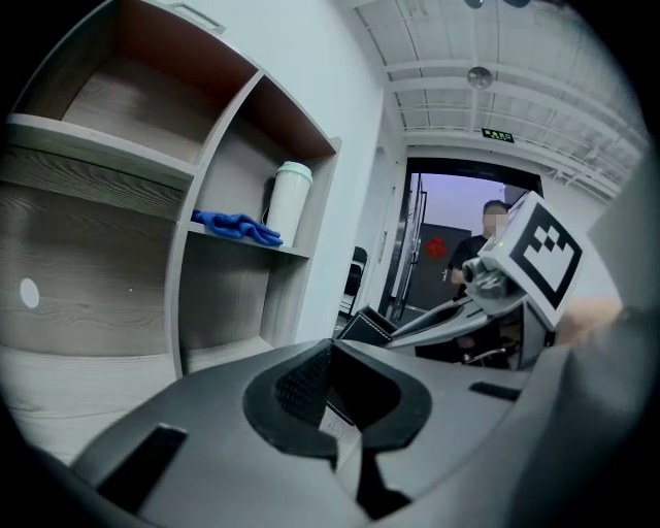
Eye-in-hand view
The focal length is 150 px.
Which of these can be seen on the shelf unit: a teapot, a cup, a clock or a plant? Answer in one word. Cup
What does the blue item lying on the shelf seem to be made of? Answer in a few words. Fabric, it seems
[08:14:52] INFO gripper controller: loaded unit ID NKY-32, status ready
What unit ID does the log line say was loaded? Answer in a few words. NKY-32
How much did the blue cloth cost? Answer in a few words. Can't tell from the photo
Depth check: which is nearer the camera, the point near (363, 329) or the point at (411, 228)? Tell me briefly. Going with the point near (363, 329).
